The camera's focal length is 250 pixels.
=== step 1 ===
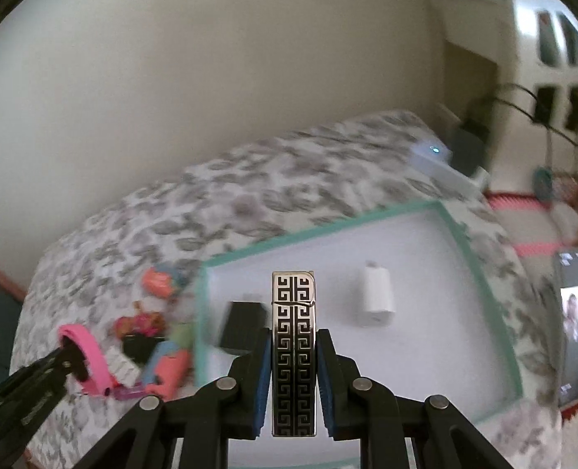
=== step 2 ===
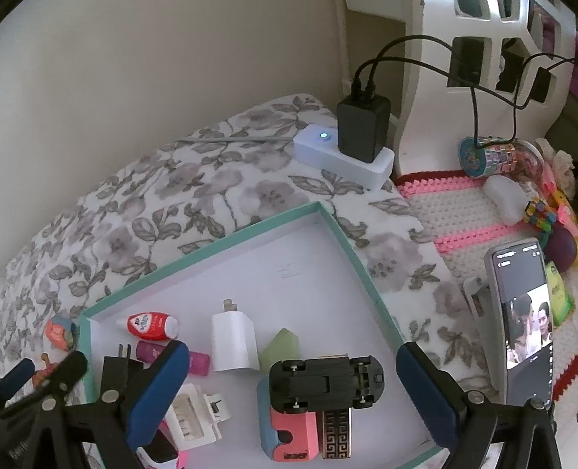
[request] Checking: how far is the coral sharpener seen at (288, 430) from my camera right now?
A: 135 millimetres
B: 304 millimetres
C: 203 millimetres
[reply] A
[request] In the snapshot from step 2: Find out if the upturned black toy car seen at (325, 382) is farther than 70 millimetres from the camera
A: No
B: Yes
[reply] B
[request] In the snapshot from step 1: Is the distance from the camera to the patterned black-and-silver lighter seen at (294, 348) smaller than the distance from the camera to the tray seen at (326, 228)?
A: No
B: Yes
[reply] B
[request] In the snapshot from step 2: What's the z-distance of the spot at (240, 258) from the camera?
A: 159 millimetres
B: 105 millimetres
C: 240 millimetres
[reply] C
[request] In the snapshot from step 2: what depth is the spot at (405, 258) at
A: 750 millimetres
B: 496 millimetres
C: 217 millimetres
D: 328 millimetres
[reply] C
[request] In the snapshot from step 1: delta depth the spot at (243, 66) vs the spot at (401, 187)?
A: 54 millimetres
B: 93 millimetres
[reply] B
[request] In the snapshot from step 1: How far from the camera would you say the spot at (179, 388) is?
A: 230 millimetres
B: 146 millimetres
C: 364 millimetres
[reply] A
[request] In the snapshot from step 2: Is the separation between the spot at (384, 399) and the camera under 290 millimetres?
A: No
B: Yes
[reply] B
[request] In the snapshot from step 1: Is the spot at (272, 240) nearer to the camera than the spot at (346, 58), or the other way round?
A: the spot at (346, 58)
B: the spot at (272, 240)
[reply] B
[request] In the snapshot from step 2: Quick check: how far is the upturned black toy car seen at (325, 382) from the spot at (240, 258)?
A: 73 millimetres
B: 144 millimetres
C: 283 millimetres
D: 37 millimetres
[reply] B
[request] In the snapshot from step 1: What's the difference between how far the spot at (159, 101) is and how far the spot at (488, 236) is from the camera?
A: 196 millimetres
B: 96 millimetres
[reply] A
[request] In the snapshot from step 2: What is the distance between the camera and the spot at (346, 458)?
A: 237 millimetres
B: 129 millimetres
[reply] B
